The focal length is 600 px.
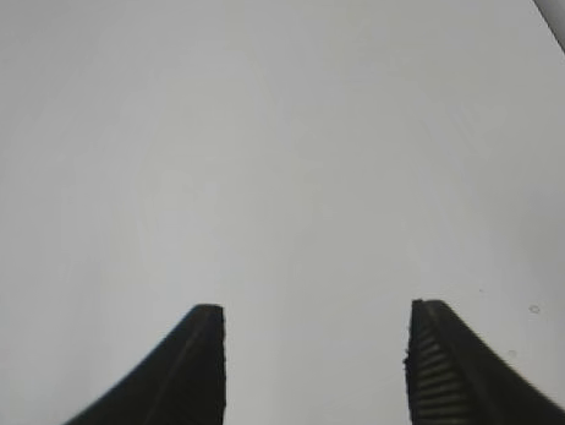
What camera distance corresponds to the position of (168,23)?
21.77 inches

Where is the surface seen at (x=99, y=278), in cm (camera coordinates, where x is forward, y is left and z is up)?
(39.8, 11.7, -4.3)

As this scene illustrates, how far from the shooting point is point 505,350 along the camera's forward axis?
0.357m

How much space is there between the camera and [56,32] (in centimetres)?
54.6

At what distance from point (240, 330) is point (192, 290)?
42 millimetres

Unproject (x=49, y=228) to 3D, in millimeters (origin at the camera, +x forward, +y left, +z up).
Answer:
(423, 157, -11)

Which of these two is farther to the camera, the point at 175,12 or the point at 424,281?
the point at 175,12

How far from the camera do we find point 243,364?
35.9 cm

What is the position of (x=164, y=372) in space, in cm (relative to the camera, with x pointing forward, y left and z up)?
(9.1, 1.7, -2.4)

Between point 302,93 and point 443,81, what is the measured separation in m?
0.119

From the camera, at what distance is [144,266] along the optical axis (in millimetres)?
402

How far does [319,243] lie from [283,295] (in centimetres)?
4.7

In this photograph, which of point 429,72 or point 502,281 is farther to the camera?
point 429,72

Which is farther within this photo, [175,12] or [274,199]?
[175,12]

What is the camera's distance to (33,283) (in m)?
0.397

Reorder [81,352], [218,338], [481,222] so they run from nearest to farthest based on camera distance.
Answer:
1. [218,338]
2. [81,352]
3. [481,222]

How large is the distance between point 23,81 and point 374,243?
0.318 metres

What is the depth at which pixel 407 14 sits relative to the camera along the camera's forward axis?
0.553m

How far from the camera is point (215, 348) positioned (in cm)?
10.7

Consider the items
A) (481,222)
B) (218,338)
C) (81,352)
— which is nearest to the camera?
(218,338)

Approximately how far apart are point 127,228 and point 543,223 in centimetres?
28.8

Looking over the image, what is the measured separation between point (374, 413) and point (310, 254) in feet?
0.369

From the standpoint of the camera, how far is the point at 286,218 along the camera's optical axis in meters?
0.421
